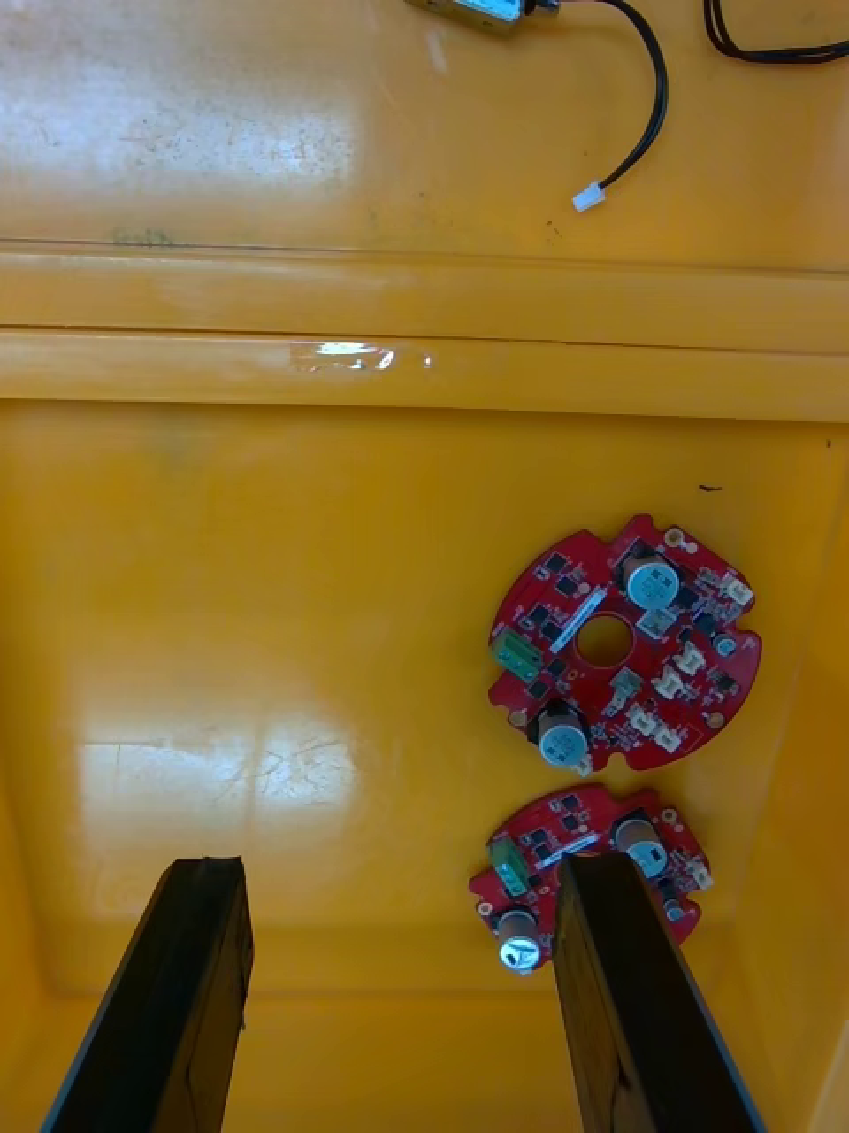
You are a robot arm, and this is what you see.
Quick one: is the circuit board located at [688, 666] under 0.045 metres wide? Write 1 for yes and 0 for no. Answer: 0
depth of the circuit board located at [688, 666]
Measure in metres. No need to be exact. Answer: 0.24 metres
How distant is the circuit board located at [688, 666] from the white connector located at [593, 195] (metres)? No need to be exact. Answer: 0.15 metres
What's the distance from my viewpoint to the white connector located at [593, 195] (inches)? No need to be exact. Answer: 8 inches
